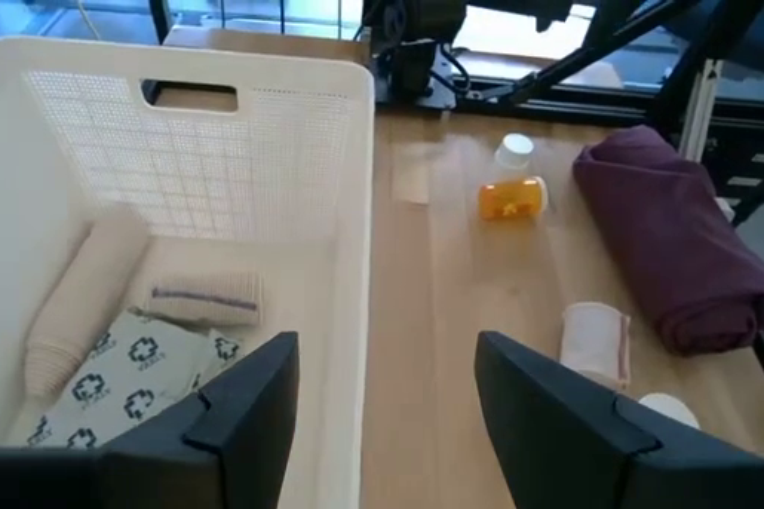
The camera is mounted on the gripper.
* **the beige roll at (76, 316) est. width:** 60 mm
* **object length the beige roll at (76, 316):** 201 mm
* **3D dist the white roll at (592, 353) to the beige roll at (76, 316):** 470 mm
